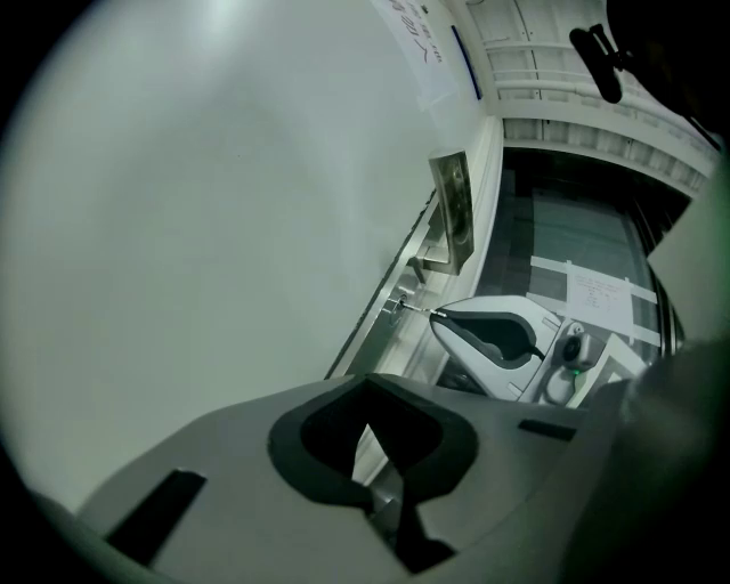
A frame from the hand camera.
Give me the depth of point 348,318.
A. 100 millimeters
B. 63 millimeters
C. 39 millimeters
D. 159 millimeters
D.
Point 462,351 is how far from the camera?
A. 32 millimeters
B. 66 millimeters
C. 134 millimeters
C.
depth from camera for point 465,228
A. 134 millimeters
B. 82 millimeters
A.
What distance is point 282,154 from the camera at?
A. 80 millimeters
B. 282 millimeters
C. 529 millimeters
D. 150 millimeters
A.
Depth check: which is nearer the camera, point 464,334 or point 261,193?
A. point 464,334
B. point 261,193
B.
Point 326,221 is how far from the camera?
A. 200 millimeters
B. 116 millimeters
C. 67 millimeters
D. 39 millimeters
B.
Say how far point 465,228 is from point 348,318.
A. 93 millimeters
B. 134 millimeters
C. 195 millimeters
B.
